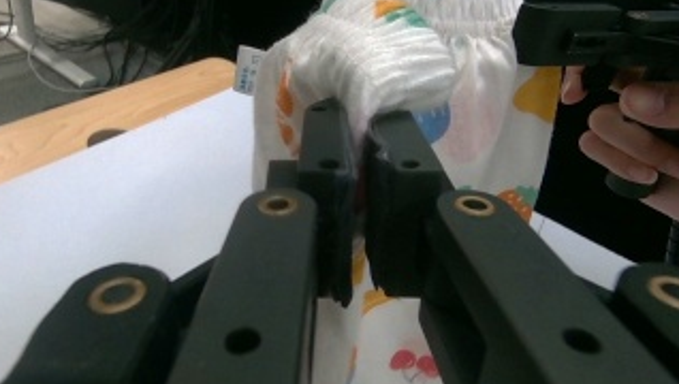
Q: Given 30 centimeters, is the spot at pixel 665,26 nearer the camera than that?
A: Yes.
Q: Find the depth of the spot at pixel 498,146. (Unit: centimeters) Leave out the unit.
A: 19.5
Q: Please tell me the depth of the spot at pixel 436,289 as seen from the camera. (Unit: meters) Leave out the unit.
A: 0.081
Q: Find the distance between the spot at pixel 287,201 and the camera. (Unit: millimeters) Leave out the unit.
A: 79
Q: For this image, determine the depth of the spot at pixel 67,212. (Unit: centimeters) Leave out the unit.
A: 36.0
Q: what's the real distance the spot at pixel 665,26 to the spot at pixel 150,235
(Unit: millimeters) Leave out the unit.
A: 347
